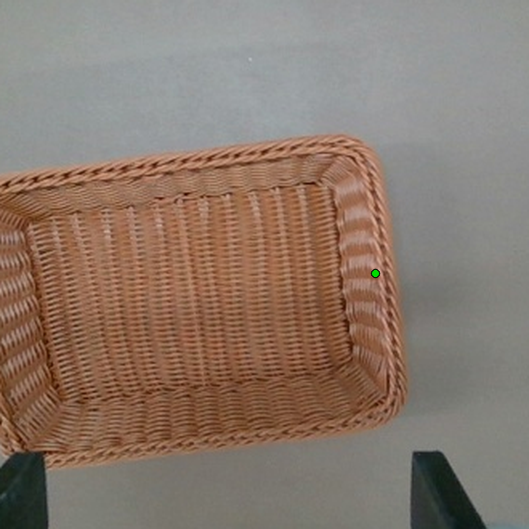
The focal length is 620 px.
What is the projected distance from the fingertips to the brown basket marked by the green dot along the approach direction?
13.4 in.
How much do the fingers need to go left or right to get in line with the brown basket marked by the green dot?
3.8 in right.
